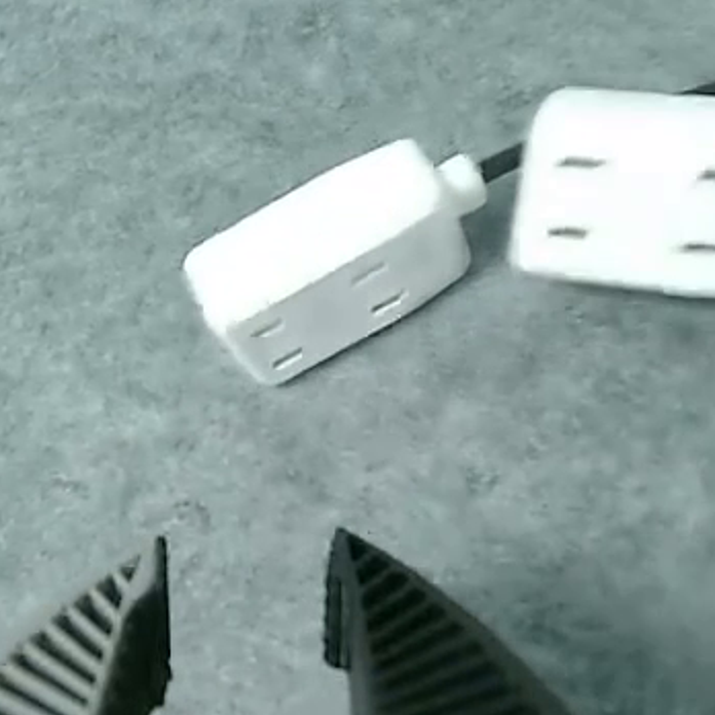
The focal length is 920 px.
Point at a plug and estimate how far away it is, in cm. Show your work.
Pixel: (335, 259)
Opposite edges: (212, 329), (481, 180)
Size in the image = √((481 - 212)² + (329 - 180)²) = 308 px
True size ≈ 5.6 cm
Depth = focal length × true size / size in the image = 920 × 5.6 / 308 = 16.7 cm
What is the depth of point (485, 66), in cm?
20.1
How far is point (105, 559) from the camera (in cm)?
18.3
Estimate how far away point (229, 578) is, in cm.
17.4
